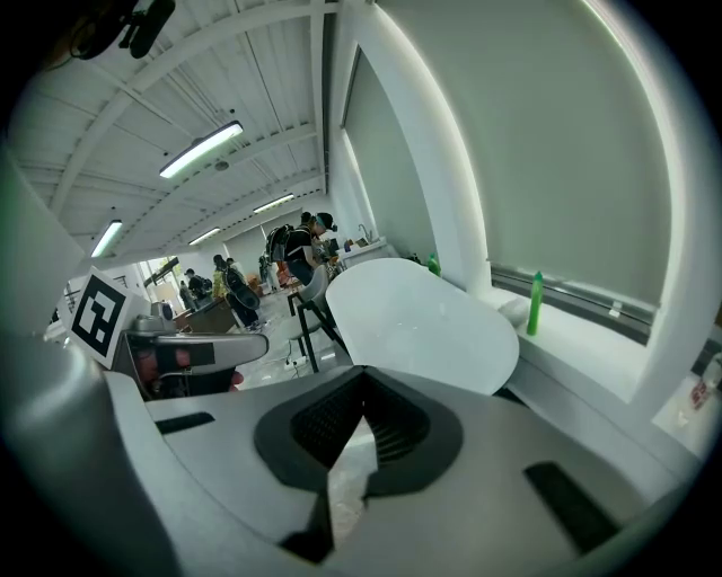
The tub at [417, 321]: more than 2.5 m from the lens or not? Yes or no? no
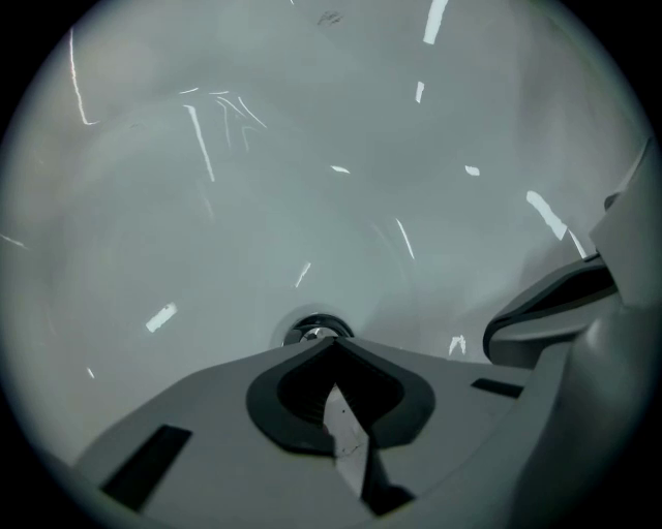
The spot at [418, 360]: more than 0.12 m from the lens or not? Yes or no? no
